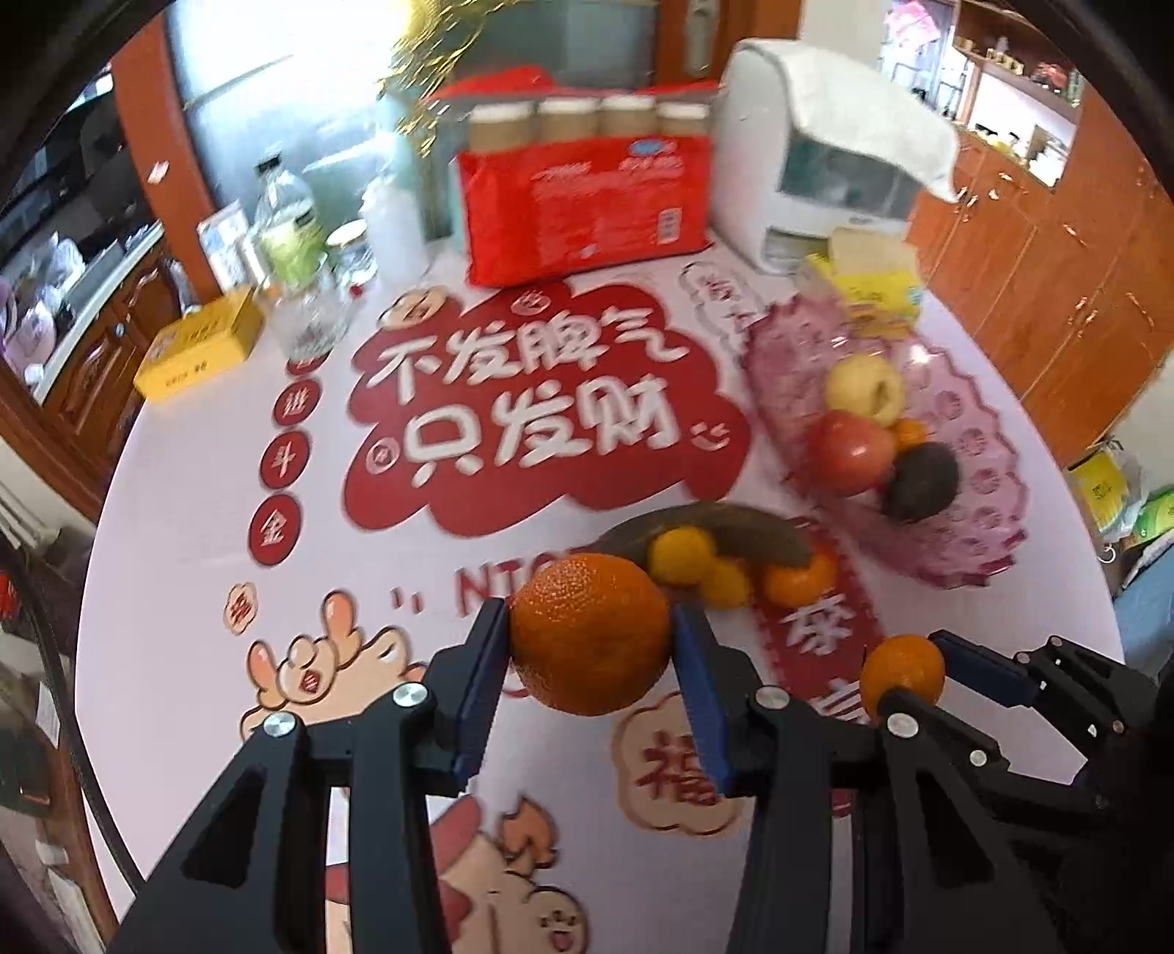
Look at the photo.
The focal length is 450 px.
Q: To get the small yellow box at (210, 339) more centred, should the arm rotate the camera a bit left?
A: yes
Q: Sorting objects by depth in ascending order, with depth measured from the camera, which comes last, the big yellow fruit at (588, 624) or the red package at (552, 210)?
A: the red package
Q: If the big yellow fruit at (588, 624) and the red package swapped places, would the big yellow fruit at (588, 624) look smaller to the camera afterward?
A: yes
Q: Should a claim that the red package takes up more space than the big yellow fruit at (588, 624) be corrected?
A: no
Q: If both were equally far from the lens, would the red package block less of the view behind it than the big yellow fruit at (588, 624)?
A: no
